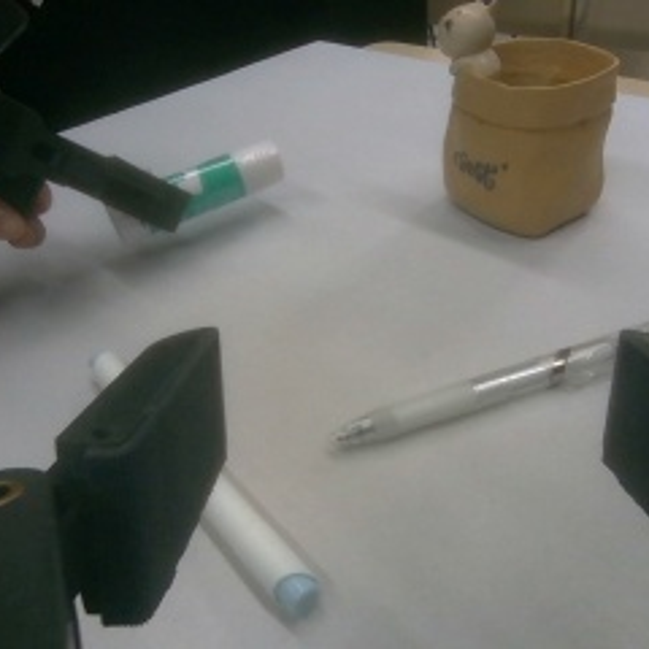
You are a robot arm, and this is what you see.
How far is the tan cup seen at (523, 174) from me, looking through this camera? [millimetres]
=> ~281 mm
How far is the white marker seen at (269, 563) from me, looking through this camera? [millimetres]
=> ~171 mm
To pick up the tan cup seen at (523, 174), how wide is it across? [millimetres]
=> ~74 mm
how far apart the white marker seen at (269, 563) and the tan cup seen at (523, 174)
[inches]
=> ~8.2 in
